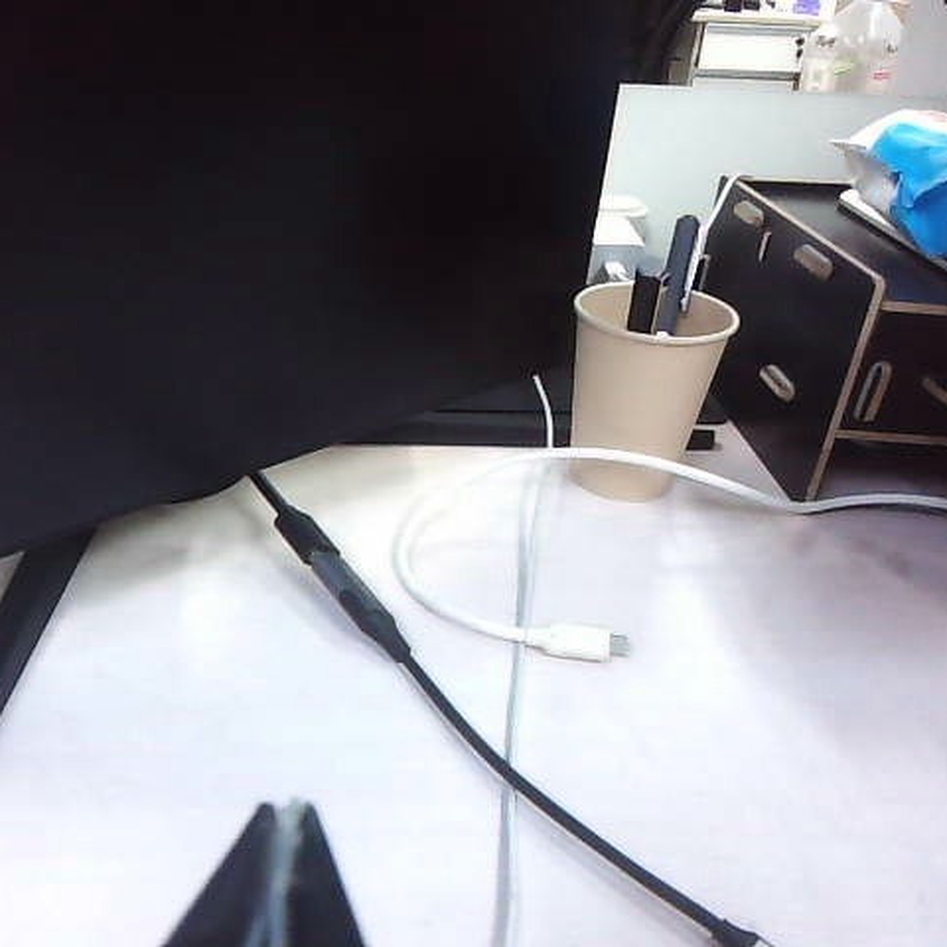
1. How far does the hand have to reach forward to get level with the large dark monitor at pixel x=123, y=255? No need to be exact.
23 cm.
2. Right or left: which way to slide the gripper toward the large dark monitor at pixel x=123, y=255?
Left.
